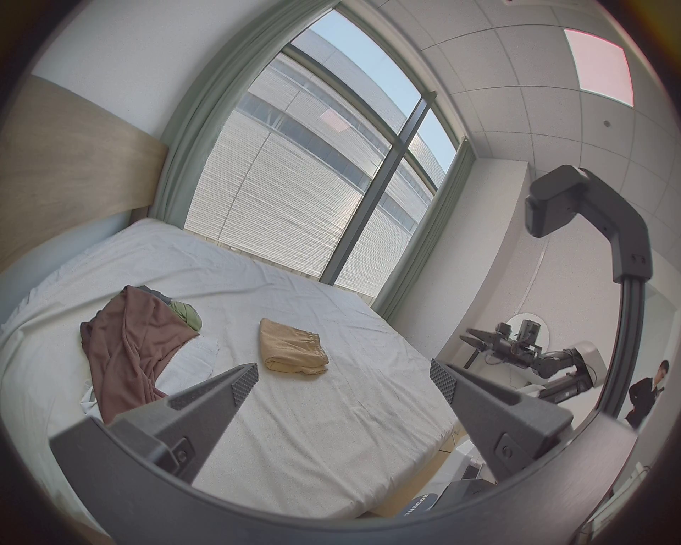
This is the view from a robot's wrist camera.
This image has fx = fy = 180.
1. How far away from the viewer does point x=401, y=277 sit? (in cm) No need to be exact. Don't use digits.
two hundred fourteen centimetres
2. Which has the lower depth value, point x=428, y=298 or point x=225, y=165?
point x=225, y=165
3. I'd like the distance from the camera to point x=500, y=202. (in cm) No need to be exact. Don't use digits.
one hundred seventy-six centimetres
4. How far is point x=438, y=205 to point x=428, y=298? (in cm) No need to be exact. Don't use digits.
one hundred fifteen centimetres
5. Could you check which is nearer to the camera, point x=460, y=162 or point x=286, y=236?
point x=286, y=236
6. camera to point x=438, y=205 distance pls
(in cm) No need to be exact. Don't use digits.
two hundred one centimetres
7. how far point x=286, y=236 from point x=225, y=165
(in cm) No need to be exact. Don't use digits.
seventy-four centimetres
